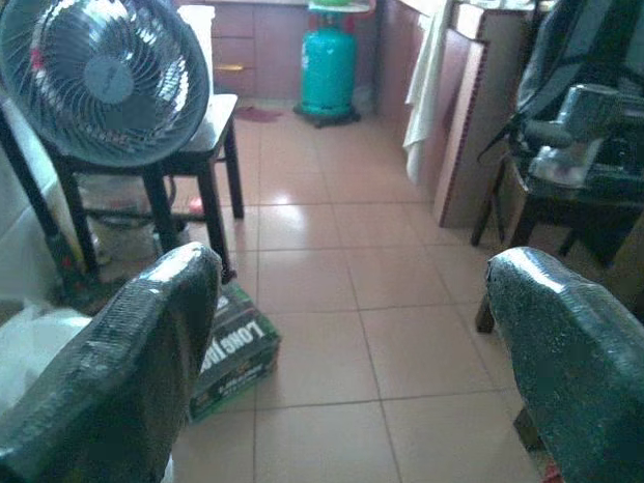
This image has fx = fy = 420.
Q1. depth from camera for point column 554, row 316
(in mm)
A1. About 73 mm.

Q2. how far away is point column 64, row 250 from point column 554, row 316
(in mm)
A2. Looks like 1170 mm.

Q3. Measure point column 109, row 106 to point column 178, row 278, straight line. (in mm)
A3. roughly 578 mm

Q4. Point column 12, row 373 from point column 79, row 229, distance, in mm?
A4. Close to 674 mm.

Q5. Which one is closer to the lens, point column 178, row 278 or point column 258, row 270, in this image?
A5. Point column 178, row 278 sits closer.

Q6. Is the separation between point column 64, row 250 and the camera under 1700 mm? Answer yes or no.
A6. yes

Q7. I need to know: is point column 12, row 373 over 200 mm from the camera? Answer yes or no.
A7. yes

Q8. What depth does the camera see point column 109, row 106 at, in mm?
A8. 558 mm from the camera.

